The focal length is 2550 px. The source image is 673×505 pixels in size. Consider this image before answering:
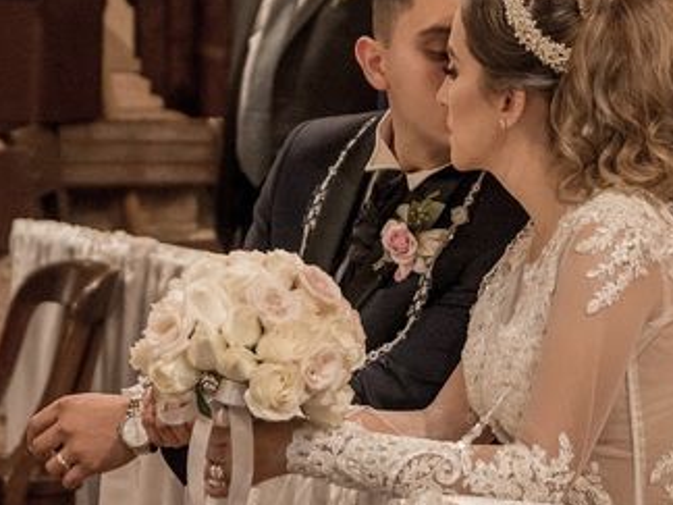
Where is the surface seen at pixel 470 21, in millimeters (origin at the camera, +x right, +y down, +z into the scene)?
(165, -284, 3133)

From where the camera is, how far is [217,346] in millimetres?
2882

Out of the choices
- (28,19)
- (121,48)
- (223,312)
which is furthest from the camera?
(121,48)

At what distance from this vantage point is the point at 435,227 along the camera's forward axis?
3.66 m

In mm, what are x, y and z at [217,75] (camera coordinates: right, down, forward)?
(-570, -842, 12129)

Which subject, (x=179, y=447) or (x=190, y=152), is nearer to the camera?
(x=179, y=447)

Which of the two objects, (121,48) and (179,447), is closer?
(179,447)

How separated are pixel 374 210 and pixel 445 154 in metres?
0.15

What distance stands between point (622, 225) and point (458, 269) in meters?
0.65

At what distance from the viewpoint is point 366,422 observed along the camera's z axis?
3.40 m

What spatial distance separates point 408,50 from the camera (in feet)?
12.0

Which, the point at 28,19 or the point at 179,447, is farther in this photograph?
the point at 28,19

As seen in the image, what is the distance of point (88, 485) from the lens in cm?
518

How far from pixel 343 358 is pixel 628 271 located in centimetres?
35

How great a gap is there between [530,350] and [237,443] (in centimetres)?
43

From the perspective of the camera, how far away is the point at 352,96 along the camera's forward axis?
5771mm

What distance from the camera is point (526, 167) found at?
3.14 metres

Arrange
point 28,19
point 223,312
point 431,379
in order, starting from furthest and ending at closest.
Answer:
point 28,19 → point 431,379 → point 223,312

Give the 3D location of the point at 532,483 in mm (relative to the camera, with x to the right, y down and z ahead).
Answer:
(224, 263, 2917)

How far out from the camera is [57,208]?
6.97 metres

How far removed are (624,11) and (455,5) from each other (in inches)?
24.5

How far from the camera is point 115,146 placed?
6993mm

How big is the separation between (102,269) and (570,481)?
6.52 ft
